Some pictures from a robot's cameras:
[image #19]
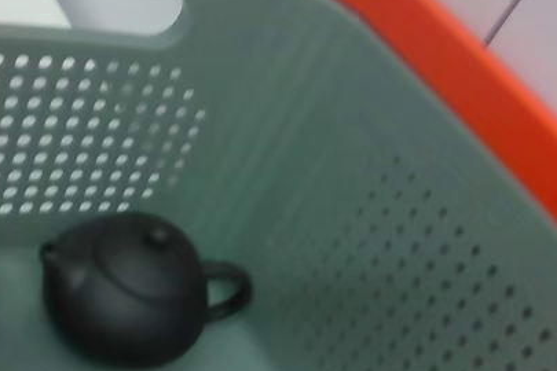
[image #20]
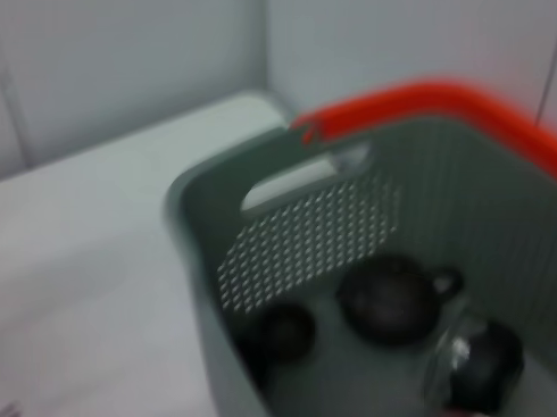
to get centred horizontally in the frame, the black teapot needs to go left.
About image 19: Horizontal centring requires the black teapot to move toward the right.
